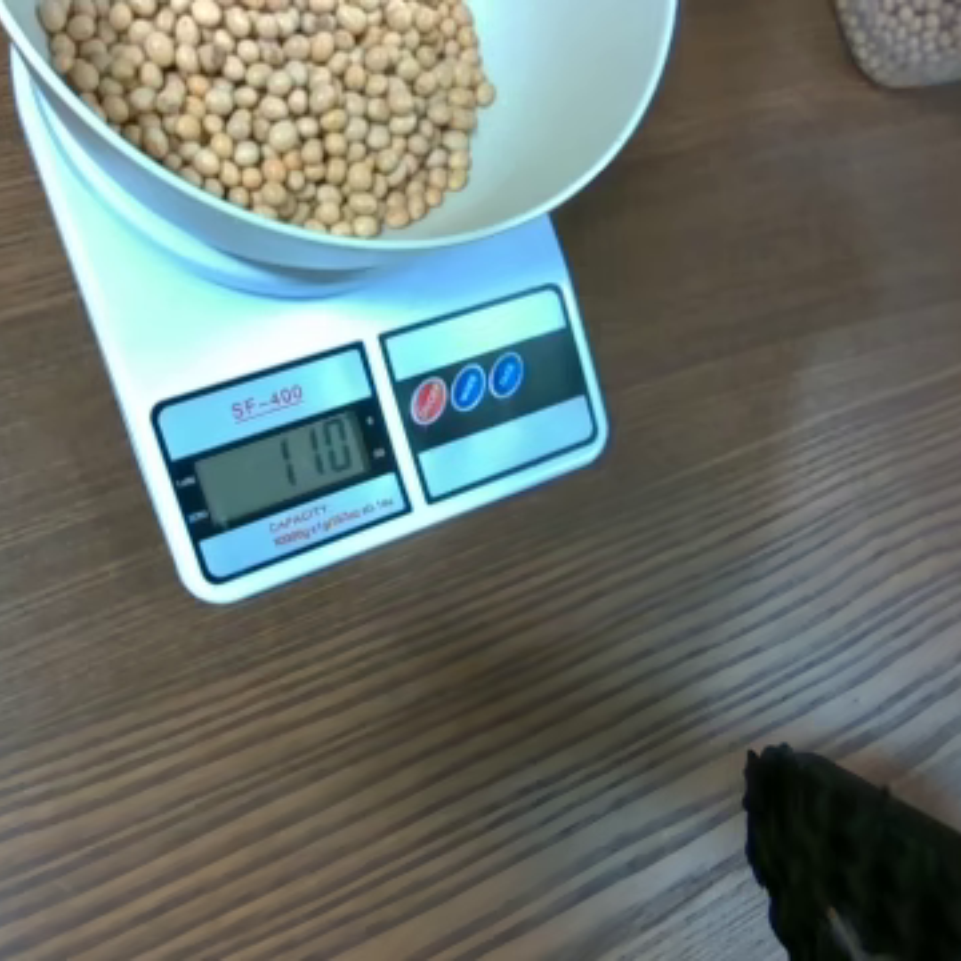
### I need to know whether the white bowl at pixel (575, 52) is less than 10 inches from the hand's fingertips. Return JSON.
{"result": true}

### Tell me the along-axis distance from the gripper's tips to the scale at pixel (361, 401). In inches, please. Return JSON.
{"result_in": 7.0}

### fingertips to the display at pixel (297, 463), forward component along the tool axis only (inches)? Return JSON.
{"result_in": 6.5}

### How far to the side of the end effector does the display at pixel (297, 463) lie (inches)? Return JSON. Use signs: + is left.
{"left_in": 0.8}

